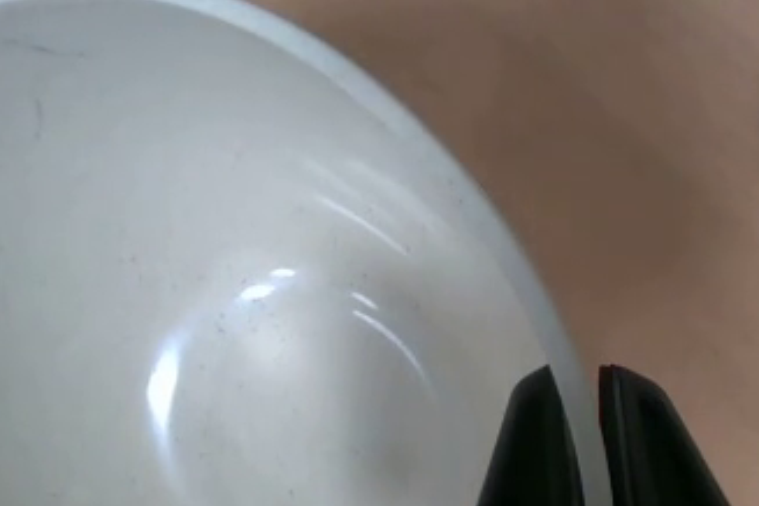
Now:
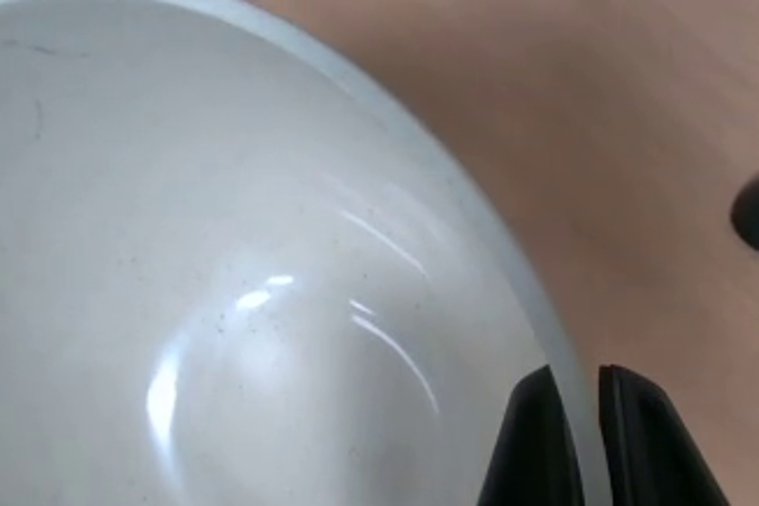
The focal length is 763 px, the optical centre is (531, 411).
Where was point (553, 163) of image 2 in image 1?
[570, 57]
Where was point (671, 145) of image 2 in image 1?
[699, 37]
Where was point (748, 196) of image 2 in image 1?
out of view
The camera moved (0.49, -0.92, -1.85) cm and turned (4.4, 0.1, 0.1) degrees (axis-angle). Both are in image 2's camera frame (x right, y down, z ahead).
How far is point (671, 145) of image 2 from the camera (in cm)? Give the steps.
Match in image 1: (699, 37)
Lens distortion: small
With the camera's turn undone = (699, 37) rotated by (-4.4, -0.1, -0.1) degrees = (691, 107)
Parallax in y = 107 - 145 = -38 px
Pixels from centre = 107 - 411 = -304 px
Depth = (focal length * move down - pixels from centre * move ahead) / parallax = (763 * (-0.92) - (-304) * (-1.85)) / (-38) = (-701.96 - 562.4) / (-38) = -1264.36 / (-38) = 33.3 cm
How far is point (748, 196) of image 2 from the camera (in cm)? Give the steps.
Match in image 1: out of view, so can't triangulate
Depth by eye: about 30.6 cm
